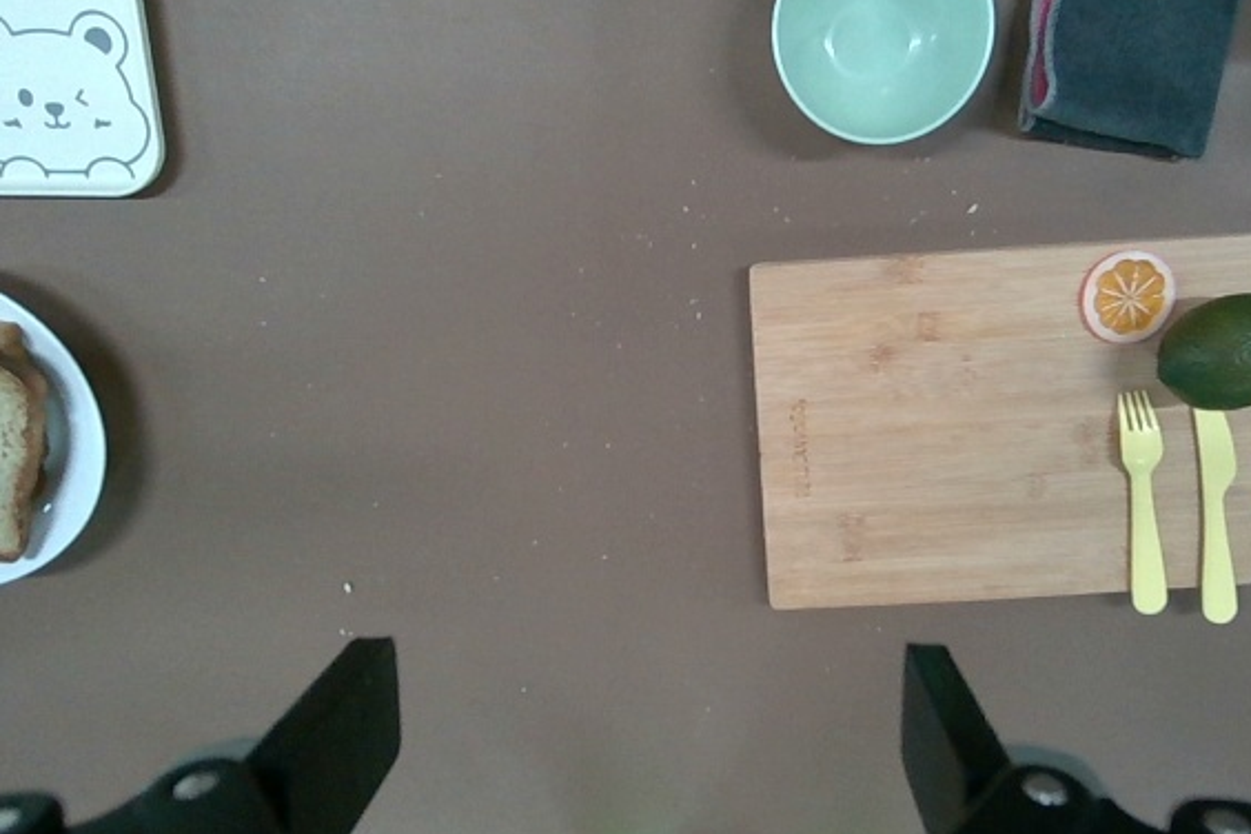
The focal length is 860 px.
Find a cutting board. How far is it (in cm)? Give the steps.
Pixel: (934, 391)
Opposite edges: (1015, 249), (1035, 595)
Size in pixels = √((1035 - 1015)² + (595 - 249)²) = 347 px
Physical size ≈ 23.6 cm
Distance from the camera = focal length × physical size / size in pixels = 860 × 23.6 / 347 = 58.5 cm
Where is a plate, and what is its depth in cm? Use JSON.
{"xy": [67, 502], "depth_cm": 57.2}
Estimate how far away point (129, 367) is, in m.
0.58
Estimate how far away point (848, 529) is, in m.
0.57
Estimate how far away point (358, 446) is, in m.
0.59
